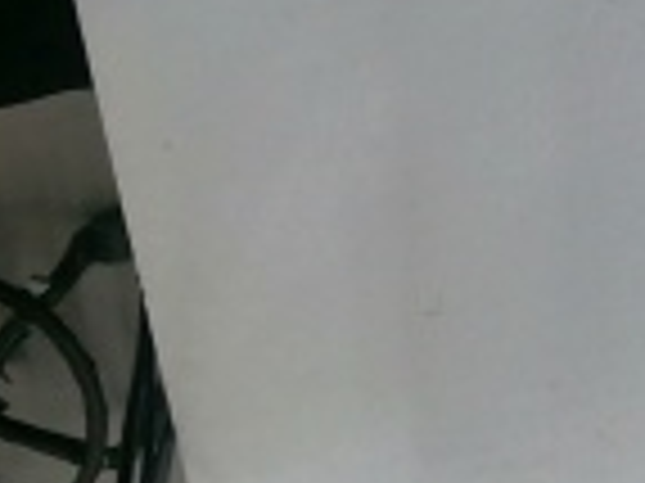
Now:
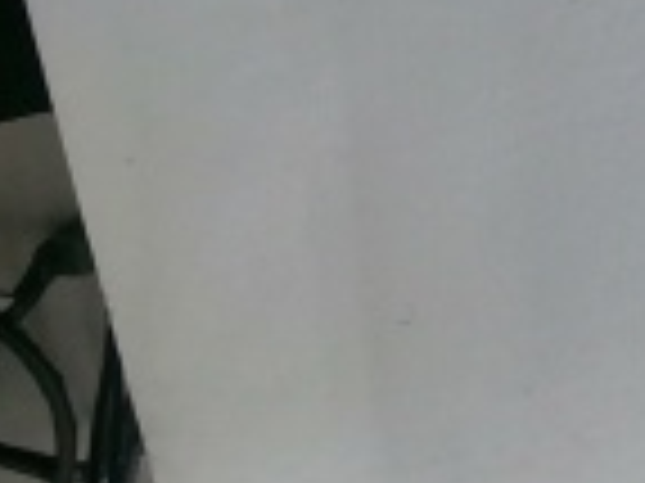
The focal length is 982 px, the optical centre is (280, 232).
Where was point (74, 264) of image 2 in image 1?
[110, 251]
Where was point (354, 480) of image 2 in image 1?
[378, 468]
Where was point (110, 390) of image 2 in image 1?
[143, 376]
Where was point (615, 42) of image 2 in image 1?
out of view
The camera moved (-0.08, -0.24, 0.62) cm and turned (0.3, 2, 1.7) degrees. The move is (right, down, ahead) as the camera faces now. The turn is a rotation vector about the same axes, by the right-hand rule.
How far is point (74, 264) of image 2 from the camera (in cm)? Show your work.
Match in image 1: (110, 251)
Lens distortion: small
Without the rotation = (110, 251) rotated by (-0.3, -2, -1.7) degrees = (75, 262)
Shift in y = 262 - 264 = -2 px, too small to triangulate
Depth by eye ≈ 100.2 cm
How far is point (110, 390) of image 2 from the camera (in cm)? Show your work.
Match in image 1: (143, 376)
Lens distortion: small
Without the rotation = (143, 376) rotated by (-0.3, -2, -1.7) degrees = (112, 387)
Shift in y = 387 - 390 = -3 px, too small to triangulate
Depth by eye ≈ 35.5 cm
